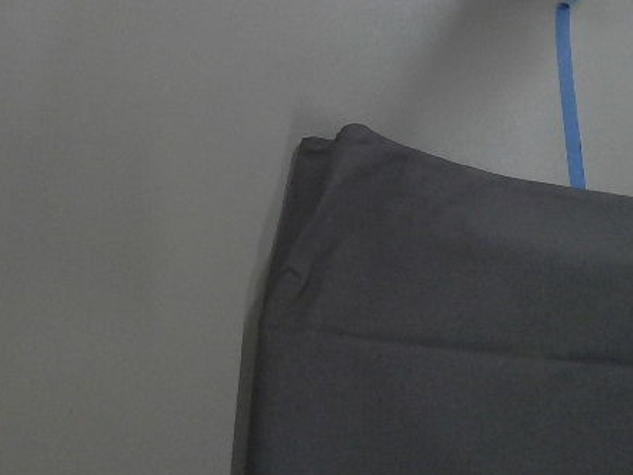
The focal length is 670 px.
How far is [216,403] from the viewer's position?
0.312m

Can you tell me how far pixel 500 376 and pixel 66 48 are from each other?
285 mm

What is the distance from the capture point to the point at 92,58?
0.349 metres

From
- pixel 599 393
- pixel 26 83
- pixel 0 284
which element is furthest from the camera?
pixel 599 393

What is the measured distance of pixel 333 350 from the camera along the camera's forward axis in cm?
33.1

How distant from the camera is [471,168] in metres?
0.385

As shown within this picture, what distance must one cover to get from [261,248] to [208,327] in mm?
49

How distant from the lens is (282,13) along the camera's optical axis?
388 mm

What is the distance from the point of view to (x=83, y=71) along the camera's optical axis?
0.346 metres

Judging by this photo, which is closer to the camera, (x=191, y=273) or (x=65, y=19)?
(x=191, y=273)

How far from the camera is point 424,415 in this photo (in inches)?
13.11

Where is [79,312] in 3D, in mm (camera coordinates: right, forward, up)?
(-111, 309, -35)

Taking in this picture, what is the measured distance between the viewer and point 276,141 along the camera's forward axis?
362 millimetres

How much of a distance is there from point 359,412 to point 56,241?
0.167 meters

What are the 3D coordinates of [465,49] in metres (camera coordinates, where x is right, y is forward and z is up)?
(0.091, 0.411, 0.116)

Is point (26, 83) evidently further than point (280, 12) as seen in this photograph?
No

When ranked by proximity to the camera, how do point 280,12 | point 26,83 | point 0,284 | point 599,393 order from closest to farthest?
1. point 0,284
2. point 26,83
3. point 599,393
4. point 280,12

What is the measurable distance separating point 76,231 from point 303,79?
0.152 meters

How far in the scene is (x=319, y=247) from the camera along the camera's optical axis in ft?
1.140

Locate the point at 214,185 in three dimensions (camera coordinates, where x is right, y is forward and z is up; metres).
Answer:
(-0.053, 0.345, 0.027)

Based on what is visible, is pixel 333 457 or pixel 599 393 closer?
pixel 333 457

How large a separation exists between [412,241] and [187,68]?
0.156 metres

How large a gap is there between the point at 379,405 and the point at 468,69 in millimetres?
208
